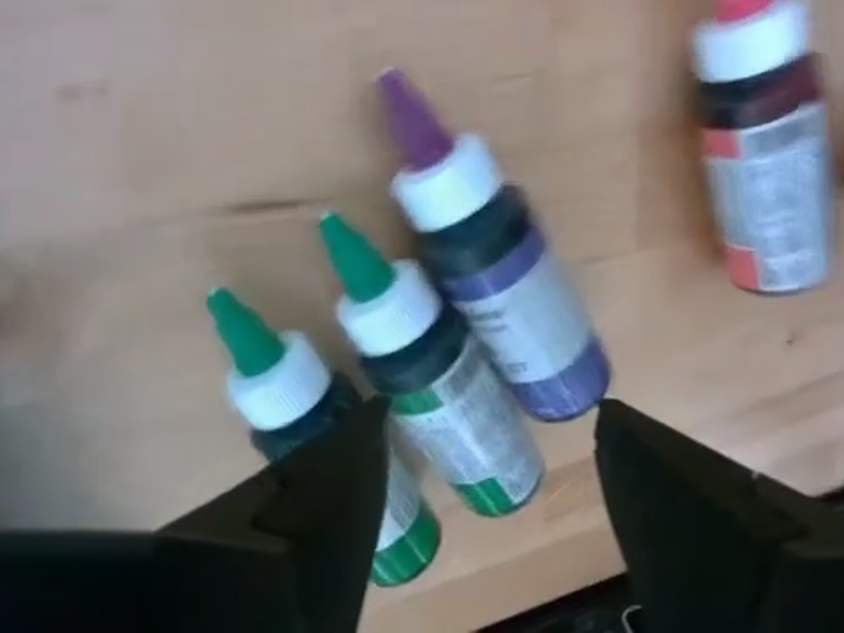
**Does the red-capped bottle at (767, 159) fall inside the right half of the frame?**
yes

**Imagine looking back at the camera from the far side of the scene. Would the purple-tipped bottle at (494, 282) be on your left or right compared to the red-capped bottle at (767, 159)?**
right

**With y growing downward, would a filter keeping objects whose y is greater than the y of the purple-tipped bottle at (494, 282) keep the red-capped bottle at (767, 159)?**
no

